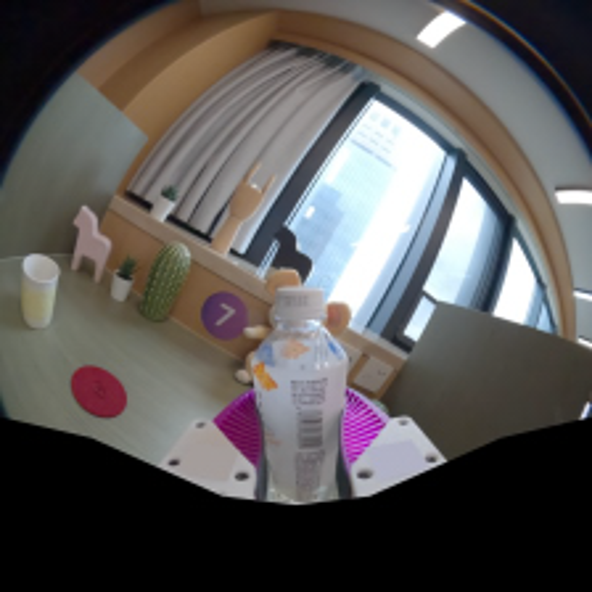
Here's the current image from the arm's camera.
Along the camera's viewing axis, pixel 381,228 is 121.0 cm out.
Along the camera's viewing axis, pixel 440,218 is 108.9 cm out.
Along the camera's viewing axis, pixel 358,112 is 96.0 cm out.
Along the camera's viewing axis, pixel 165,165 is 69.5 cm out.
